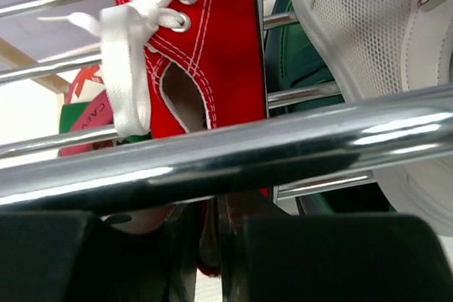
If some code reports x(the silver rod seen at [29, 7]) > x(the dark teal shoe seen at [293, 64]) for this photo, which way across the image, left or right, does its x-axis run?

Left.

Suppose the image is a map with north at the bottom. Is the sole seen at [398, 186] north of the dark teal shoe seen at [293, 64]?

Yes.

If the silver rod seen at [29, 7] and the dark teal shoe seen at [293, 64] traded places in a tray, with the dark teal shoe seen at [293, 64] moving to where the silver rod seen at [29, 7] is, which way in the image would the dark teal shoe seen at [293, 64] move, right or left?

Left.

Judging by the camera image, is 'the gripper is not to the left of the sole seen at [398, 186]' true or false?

False.

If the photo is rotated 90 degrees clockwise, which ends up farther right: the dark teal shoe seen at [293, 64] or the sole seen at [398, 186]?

The dark teal shoe.

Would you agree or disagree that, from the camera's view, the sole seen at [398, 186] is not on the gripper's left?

Agree.

